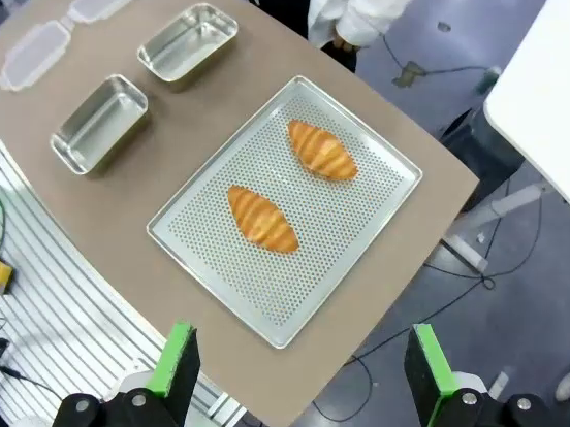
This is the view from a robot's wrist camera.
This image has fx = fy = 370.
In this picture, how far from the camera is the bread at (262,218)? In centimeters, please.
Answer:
around 58.7 centimeters
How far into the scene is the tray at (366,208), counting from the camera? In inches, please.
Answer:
around 25.4 inches
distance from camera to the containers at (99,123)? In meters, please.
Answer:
around 0.663 meters
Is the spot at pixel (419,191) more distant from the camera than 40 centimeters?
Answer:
yes
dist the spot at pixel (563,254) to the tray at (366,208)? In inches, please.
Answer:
around 62.7 inches
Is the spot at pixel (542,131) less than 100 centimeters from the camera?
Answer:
yes
